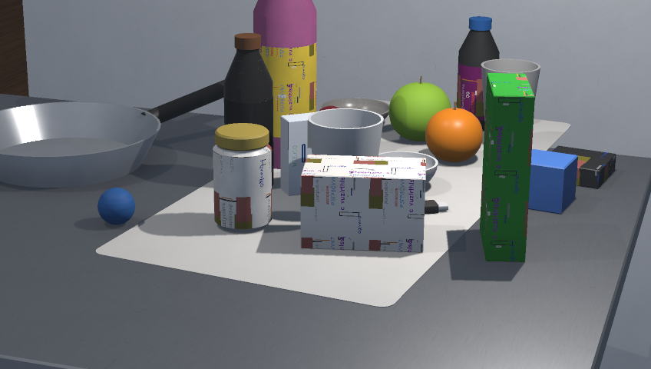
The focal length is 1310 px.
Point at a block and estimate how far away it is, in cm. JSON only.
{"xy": [552, 181], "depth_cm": 143.7}
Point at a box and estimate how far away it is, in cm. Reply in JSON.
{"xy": [363, 203], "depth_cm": 132.0}
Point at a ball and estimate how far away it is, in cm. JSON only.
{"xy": [116, 206], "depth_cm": 138.2}
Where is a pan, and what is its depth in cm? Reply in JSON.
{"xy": [84, 137], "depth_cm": 169.6}
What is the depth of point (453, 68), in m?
2.066
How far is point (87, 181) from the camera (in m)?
1.525
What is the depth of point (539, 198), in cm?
145.0
